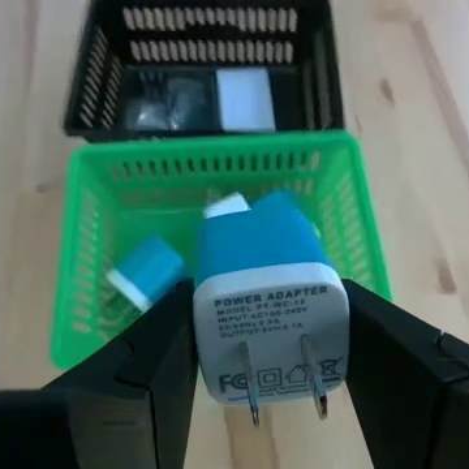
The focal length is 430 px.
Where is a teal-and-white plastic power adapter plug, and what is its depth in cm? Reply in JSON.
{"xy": [262, 302], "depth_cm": 8.5}
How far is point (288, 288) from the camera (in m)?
0.084
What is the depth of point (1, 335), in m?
0.240
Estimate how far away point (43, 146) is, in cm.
29.0
